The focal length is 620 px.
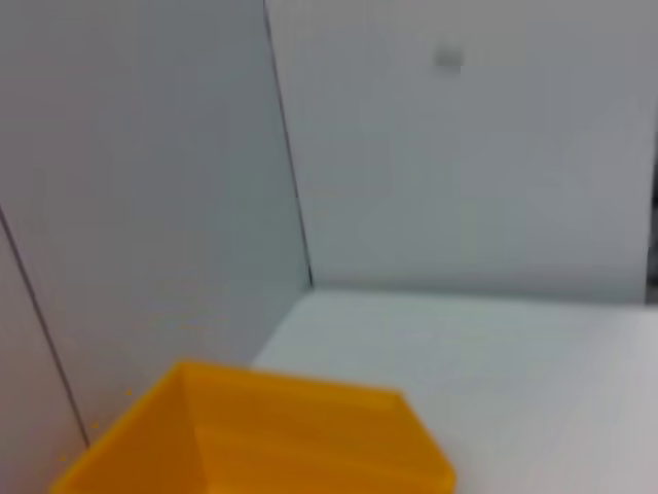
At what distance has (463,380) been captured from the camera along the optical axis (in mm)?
603

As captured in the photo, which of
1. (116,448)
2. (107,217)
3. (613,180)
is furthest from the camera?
(613,180)

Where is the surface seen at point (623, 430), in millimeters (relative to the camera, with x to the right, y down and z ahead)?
(245, 147, 514)

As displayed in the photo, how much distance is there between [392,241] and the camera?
0.770m

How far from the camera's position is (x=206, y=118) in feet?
1.972

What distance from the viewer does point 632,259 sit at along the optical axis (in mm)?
694

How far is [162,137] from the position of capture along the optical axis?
543 millimetres

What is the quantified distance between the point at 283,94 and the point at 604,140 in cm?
35.1

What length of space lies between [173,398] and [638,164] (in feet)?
1.680

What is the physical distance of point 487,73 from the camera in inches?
25.75

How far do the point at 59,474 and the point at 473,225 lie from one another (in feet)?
1.626

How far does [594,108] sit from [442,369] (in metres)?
0.305

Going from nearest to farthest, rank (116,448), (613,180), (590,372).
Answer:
(116,448)
(590,372)
(613,180)

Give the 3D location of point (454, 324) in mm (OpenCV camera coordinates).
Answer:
(146, 82, 690)

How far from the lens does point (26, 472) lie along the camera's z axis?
1.383 ft

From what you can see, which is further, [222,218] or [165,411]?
[222,218]

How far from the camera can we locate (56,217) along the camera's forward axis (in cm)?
43.9

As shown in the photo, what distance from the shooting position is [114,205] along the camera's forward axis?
0.490 meters

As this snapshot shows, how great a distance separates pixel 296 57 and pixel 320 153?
0.113m

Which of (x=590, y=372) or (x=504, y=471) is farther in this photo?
(x=590, y=372)

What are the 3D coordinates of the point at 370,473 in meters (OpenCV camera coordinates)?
(0.034, 0.157, 0.441)

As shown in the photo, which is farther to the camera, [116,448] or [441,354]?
[441,354]

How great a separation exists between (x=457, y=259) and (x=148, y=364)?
1.278 feet
